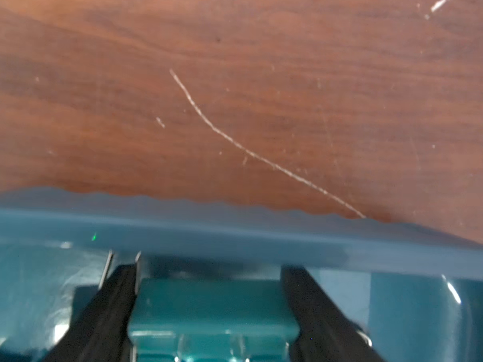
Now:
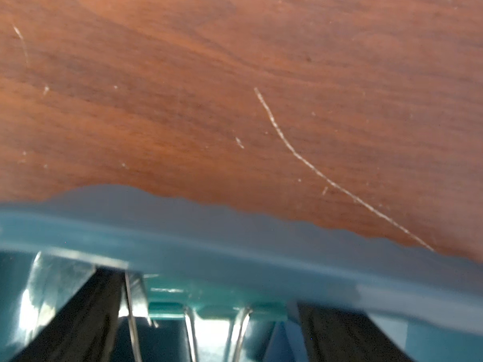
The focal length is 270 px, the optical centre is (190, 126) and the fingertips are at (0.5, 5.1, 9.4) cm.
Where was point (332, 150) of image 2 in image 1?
[248, 122]
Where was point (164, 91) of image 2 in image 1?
[84, 79]
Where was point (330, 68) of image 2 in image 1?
[239, 46]
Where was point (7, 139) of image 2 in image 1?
out of view
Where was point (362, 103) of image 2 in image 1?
[272, 77]
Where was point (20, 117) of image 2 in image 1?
out of view
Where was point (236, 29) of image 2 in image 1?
[148, 17]
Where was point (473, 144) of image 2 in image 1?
[378, 106]
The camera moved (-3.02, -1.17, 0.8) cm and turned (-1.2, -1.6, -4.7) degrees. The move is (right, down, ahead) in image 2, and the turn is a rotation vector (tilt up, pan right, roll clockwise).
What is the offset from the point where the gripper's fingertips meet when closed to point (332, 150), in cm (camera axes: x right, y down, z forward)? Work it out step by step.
In image 1: (248, 122)
Lens distortion: small
Without the rotation = (248, 122) rotated by (1.2, 1.6, 4.7) degrees = (256, 121)
Parallax in x = 256 − 332 = -76 px
Pixels from centre = 256 − 190 = 66 px
Depth = (focal length × move right − pixels from centre × move ahead) / parallax = (270 × (-3.02) − 66 × 0.8) / (-76) = (-815.4 − 52.8) / (-76) = -868.2 / (-76) = 11.4 cm
Right of the camera = (x − centre x) × depth / focal length = (332 − 190) × 11.4 / 270 = 6.0 cm
Down from the camera = (y − centre y) × depth / focal length = (150 − 126) × 11.4 / 270 = 1.0 cm
From the fingertips = (right, down, depth) − fingertips = (6.0, 1.0, 11.4) − (0.5, 5.1, 9.4) = (5.5, -4.1, 2.0) cm
Would the fingertips close on that exact spot? no
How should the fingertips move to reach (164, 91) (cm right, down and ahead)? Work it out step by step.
In image 1: (84, 79)
Lens distortion: small
Without the rotation = (84, 79) rotated by (1.2, 1.6, 4.7) degrees = (97, 65)
Parallax in x = 97 − 164 = -67 px
Pixels from centre = 97 − 190 = -93 px
Depth = (focal length × move right − pixels from centre × move ahead) / parallax = (270 × (-3.02) − (-93) × 0.8) / (-67) = (-815.4 − (-74.4)) / (-67) = -741 / (-67) = 11.1 cm
Right of the camera = (x − centre x) × depth / focal length = (164 − 190) × 11.1 / 270 = -1.1 cm
Down from the camera = (y − centre y) × depth / focal length = (91 − 126) × 11.1 / 270 = -1.4 cm
From the fingertips = (right, down, depth) − fingertips = (-1.1, -1.4, 11.1) − (0.5, 5.1, 9.4) = (-1.6, -6.5, 1.7) cm
Would the fingertips close on that exact spot? no
